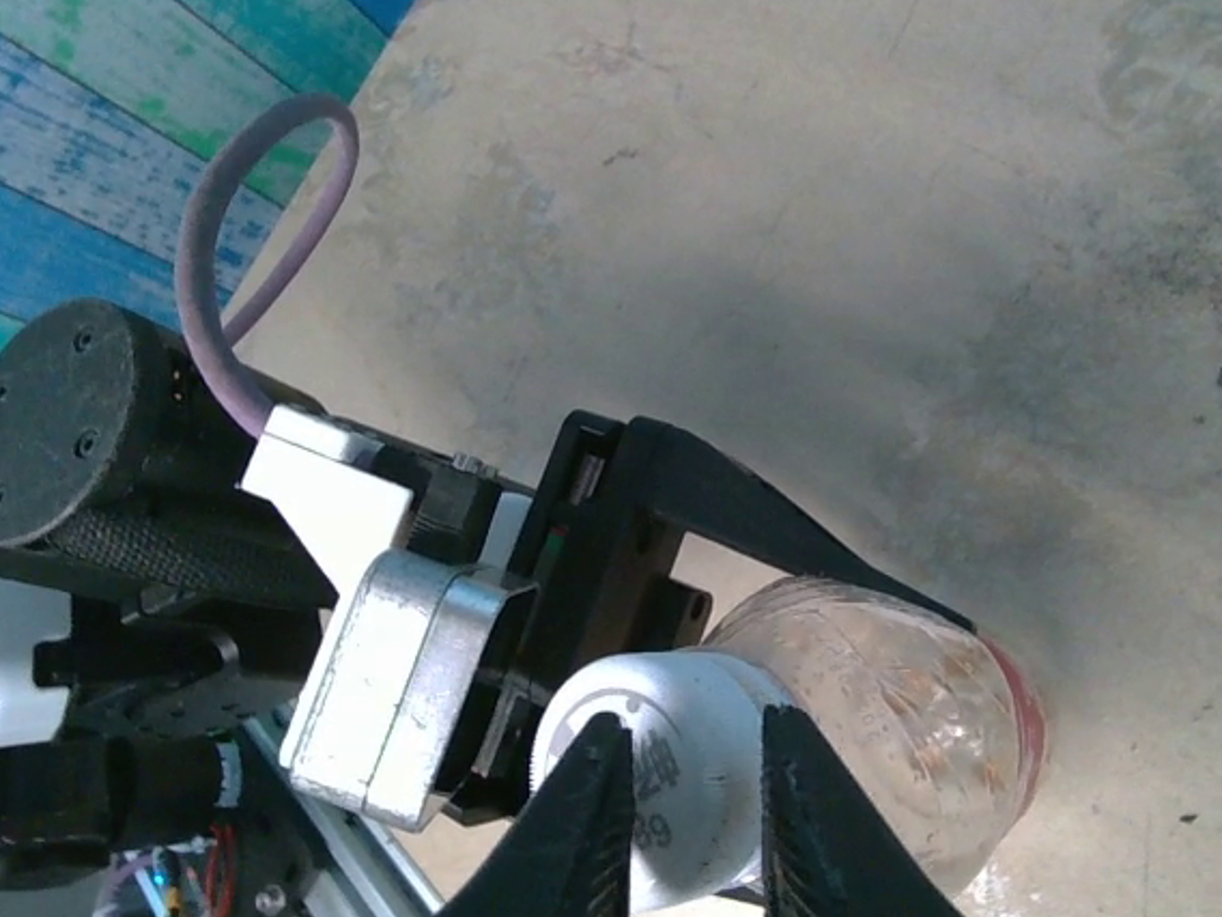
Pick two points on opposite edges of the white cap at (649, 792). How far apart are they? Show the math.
Physical size ≈ 3.1 cm
Opposite edges: (630, 913), (673, 650)
Size in pixels = √((673 − 630)² + (913 − 650)²) = 266 px
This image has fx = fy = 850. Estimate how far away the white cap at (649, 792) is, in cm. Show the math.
Depth = focal length × physical size / size in pixels = 850 × 3.1 / 266 = 9.9 cm
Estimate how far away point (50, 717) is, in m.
0.223
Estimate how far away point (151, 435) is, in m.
0.171
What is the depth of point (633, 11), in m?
0.507
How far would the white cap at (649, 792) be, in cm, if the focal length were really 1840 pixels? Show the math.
Depth = focal length × physical size / size in pixels = 1840 × 3.1 / 266 = 21.4 cm
